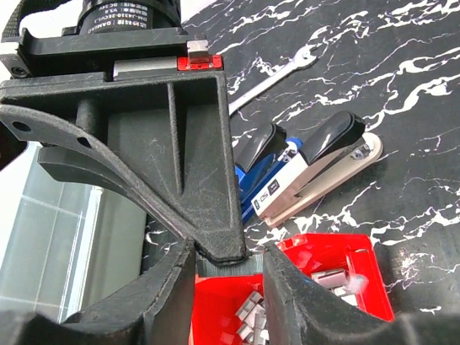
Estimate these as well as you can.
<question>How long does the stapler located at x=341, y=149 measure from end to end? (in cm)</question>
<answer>approx. 14.0 cm</answer>
